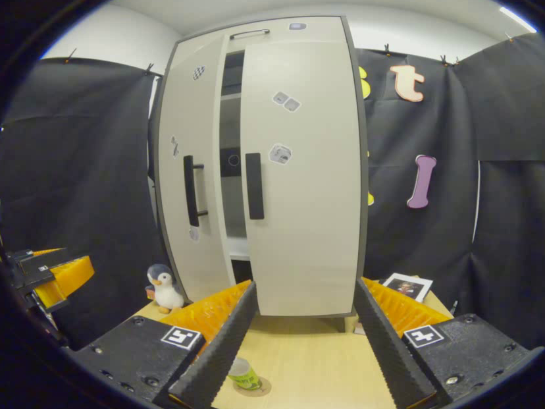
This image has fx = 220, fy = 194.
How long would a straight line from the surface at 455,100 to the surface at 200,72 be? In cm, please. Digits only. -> 114.6
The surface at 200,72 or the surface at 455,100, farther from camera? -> surface at 455,100
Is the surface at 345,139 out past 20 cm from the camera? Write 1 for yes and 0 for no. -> 1
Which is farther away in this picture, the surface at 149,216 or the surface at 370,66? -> surface at 149,216
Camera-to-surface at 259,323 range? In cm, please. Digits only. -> 64.6
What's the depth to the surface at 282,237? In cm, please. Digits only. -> 44.8
